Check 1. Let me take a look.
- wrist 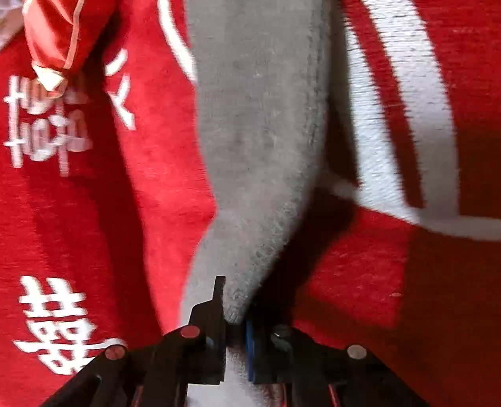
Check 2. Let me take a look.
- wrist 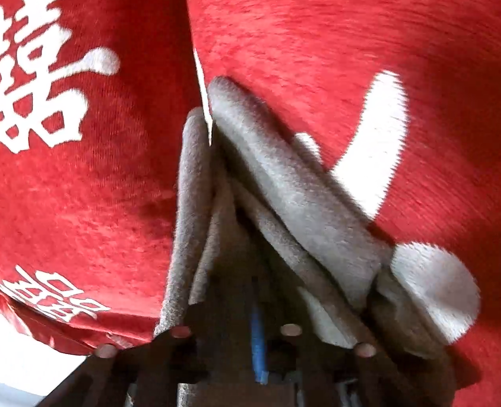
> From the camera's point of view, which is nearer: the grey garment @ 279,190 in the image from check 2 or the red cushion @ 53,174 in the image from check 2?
That's the grey garment.
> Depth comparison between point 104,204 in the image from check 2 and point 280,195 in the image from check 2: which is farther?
Point 104,204 in the image from check 2 is farther.
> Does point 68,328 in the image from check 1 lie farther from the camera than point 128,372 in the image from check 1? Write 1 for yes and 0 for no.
1
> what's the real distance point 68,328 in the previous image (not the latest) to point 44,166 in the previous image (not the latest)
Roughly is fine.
Roughly 25 centimetres.
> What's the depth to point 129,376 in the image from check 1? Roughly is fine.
Looks like 6 centimetres.
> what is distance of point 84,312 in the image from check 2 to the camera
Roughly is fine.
About 46 centimetres from the camera.
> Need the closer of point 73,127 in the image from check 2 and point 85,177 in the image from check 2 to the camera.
Looks like point 73,127 in the image from check 2.
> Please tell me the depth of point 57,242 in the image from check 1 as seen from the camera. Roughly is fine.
27 centimetres, roughly.
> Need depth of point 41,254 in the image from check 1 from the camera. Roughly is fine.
The depth is 25 centimetres.
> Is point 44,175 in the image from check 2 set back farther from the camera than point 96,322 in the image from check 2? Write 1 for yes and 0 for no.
0
